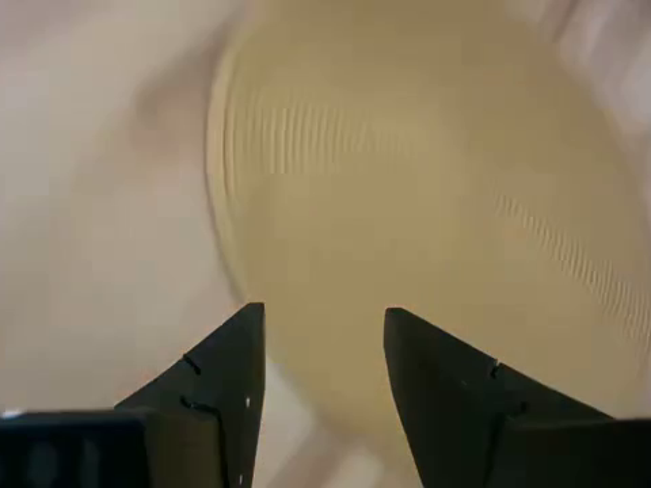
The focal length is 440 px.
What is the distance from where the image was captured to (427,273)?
272mm

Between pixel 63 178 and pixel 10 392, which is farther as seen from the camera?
pixel 63 178

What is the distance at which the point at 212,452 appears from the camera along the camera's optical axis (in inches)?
2.22

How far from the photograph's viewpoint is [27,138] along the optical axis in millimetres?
196

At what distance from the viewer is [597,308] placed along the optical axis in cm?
32.8

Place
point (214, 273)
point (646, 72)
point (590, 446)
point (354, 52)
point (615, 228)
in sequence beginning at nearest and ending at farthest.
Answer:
point (590, 446)
point (214, 273)
point (354, 52)
point (615, 228)
point (646, 72)

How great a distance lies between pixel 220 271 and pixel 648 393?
31.6 centimetres

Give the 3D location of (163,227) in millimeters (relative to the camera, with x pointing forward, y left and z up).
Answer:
(211, 80, 8)

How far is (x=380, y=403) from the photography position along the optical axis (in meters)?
0.234

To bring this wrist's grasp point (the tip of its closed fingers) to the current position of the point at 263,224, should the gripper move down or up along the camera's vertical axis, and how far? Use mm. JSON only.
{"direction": "up", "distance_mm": 31}

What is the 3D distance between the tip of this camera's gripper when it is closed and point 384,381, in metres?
0.142

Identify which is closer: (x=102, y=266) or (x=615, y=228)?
(x=102, y=266)

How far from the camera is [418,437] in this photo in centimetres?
8.8

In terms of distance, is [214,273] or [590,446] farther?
[214,273]

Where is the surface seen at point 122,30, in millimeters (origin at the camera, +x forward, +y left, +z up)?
(233, 111, 117)

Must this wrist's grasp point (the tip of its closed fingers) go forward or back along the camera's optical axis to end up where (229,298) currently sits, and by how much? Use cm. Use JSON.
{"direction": "forward", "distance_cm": 10.6}

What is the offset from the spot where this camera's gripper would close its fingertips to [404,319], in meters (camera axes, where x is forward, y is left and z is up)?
(-0.013, -0.016, 0.004)

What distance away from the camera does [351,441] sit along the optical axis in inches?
8.71

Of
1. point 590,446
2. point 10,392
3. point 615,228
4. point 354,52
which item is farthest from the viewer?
point 615,228

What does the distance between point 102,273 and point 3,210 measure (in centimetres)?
5.0

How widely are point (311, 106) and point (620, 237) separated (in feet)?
0.887

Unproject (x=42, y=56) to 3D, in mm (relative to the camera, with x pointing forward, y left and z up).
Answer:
(209, 142, 95)

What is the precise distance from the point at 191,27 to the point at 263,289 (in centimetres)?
15.9

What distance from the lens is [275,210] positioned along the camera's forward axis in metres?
0.240

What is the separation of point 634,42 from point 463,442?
0.550 m

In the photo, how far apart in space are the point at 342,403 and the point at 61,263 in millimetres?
151

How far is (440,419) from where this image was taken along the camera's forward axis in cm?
7.8
